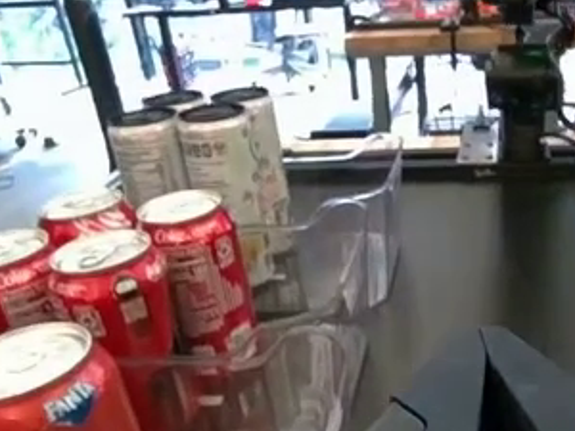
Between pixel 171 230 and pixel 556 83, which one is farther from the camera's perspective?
pixel 556 83

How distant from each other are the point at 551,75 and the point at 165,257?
1.647 ft

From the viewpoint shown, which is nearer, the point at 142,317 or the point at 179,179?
the point at 142,317

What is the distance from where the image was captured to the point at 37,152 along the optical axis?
158.07 inches

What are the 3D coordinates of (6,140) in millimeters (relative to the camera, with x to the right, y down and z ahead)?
(-1705, -455, 4344)

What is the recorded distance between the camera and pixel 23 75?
4785 mm

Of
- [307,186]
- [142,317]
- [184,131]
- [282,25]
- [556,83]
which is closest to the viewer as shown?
[142,317]

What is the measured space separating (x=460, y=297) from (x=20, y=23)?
475.6cm

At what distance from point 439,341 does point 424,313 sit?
46 mm

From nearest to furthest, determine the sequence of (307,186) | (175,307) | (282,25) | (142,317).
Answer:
(142,317)
(175,307)
(307,186)
(282,25)

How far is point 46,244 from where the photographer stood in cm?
41.2

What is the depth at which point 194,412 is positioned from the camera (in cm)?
40.7

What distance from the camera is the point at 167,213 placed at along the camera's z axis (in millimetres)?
430

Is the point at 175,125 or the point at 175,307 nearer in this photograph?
the point at 175,307

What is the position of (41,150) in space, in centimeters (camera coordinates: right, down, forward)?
(-139.1, -36.9, 400.4)

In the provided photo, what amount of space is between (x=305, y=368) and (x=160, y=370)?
0.10 m

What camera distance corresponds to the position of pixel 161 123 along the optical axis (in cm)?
54.0

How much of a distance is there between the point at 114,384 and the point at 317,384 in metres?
0.15

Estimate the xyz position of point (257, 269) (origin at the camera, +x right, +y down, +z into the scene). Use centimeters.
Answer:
(-2.4, 4.8, 56.2)

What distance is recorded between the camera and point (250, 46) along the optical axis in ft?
13.54

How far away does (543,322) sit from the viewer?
46.8 centimetres

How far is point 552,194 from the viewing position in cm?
70.0

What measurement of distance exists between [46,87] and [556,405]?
508.5 centimetres
